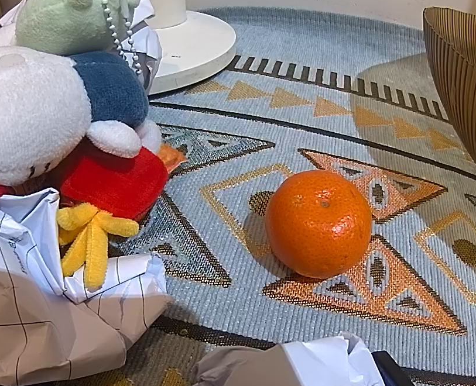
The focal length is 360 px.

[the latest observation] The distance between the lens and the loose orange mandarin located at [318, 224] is 0.12 meters.
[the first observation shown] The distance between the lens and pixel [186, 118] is 0.20 meters.
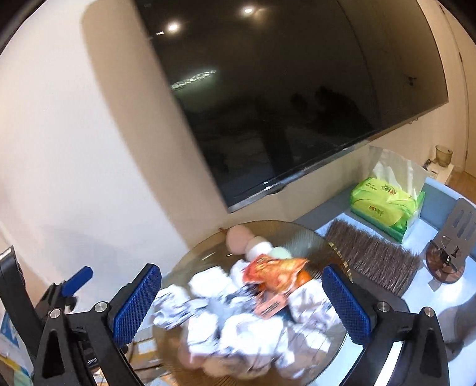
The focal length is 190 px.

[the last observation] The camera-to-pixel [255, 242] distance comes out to 0.28 meters.
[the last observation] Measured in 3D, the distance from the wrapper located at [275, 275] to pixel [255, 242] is 0.07 meters.
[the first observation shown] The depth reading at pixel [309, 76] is 0.25 meters.
